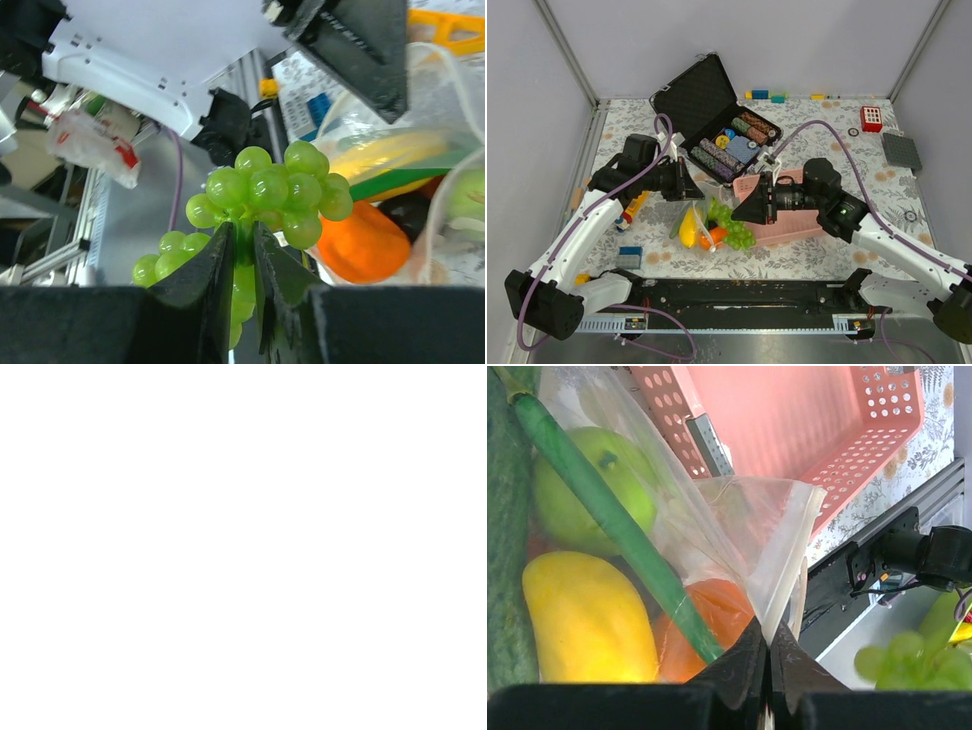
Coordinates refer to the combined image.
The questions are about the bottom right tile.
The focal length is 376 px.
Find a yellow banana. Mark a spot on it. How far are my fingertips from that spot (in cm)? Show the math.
Where the fingertips would meet: at (768, 623), depth ≈ 14.9 cm
Yellow banana: at (590, 619), depth ≈ 19.6 cm
Forward = object depth − fingertip depth = 19.6 − 14.9 = 4.7 cm
Right of the fingertips ≈ -9.4 cm
Down from the fingertips ≈ 0.5 cm
Total distance = √(forward² + right² + down²) = √(4.7² + (-9.4)² + 0.5²) = 10.5 cm
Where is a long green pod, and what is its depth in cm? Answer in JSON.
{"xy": [494, 536], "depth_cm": 21.0}
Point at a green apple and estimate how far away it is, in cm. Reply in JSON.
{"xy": [566, 517], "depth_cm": 21.8}
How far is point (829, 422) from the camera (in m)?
0.459
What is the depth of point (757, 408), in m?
0.381
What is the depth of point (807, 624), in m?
0.509
